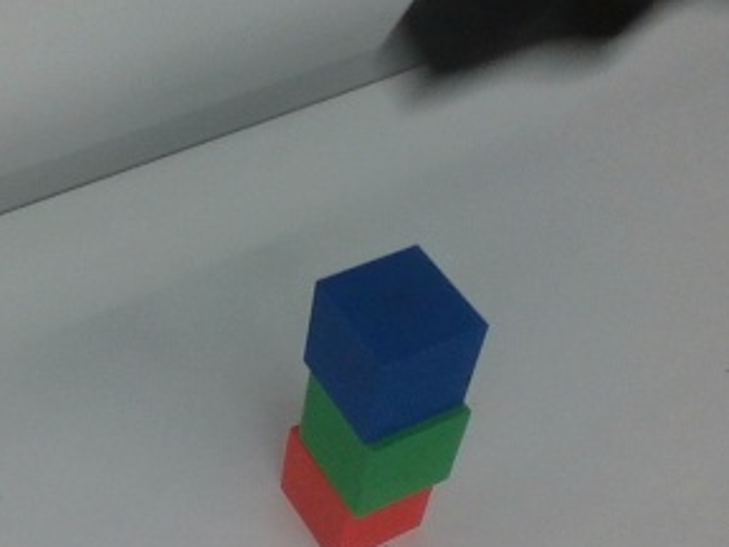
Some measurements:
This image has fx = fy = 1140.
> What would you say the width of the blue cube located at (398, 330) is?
6.7 centimeters
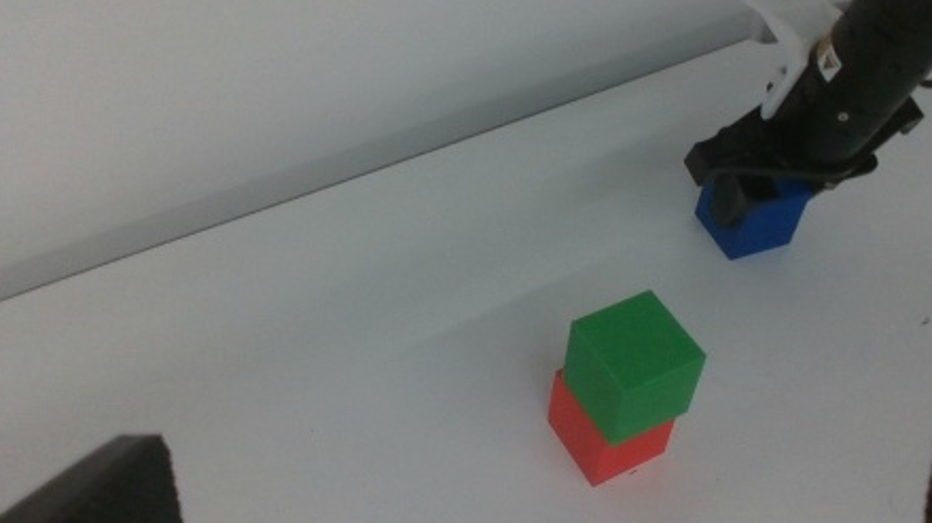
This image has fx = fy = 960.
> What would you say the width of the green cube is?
6.5 centimeters
